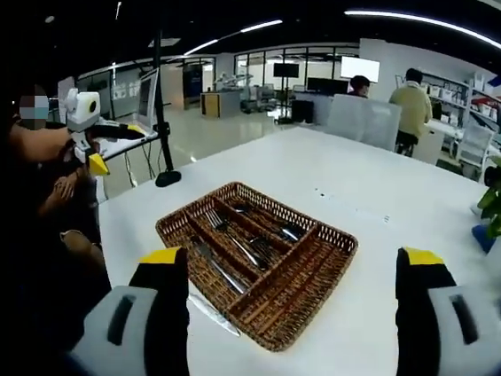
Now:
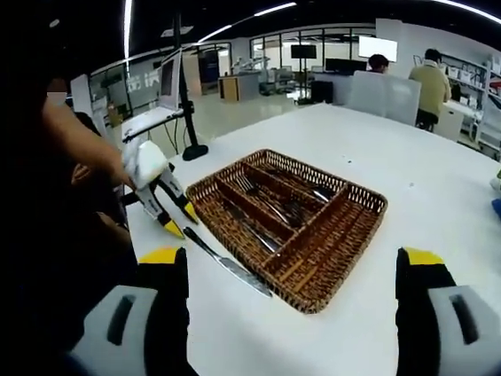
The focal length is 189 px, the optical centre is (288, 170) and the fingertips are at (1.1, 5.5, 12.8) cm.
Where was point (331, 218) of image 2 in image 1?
[299, 259]
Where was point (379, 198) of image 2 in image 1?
[349, 238]
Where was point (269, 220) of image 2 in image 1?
[236, 261]
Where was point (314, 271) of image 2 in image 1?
[280, 312]
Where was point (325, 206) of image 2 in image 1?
[292, 248]
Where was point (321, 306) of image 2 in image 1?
[287, 346]
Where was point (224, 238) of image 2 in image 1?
[192, 276]
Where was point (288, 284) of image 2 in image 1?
[255, 324]
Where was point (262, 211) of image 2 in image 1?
[229, 253]
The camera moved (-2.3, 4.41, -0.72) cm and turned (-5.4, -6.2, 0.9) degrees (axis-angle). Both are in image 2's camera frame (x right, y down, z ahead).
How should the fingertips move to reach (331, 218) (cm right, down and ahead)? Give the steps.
Match in image 1: (299, 259)
Lens distortion: too large to triangulate
Estimated depth: about 35.0 cm
Right of the camera: about 8.3 cm
Down from the camera: about 9.2 cm
From the fingertips = (right, down, depth) - fingertips = (8.3, 9.2, 35.0) - (1.1, 5.5, 12.8) = (7.2, 3.7, 22.2) cm
Between the fingers? no
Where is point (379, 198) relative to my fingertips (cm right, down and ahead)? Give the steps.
Match in image 1: (349, 238)
Lens distortion: too large to triangulate
Estimated depth: about 33.4 cm
Right of the camera: about 17.7 cm
Down from the camera: about 5.3 cm
From the fingertips = (right, down, depth) - fingertips = (17.7, 5.3, 33.4) - (1.1, 5.5, 12.8) = (16.6, -0.2, 20.6) cm
Between the fingers? no
